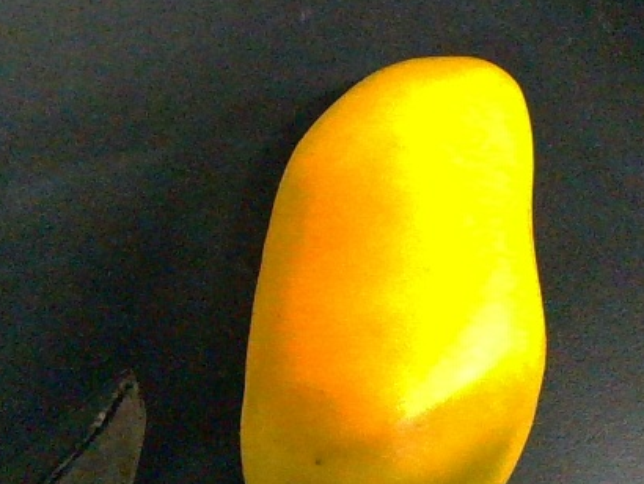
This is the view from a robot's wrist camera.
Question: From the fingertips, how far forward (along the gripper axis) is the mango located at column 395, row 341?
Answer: 1.0 cm.

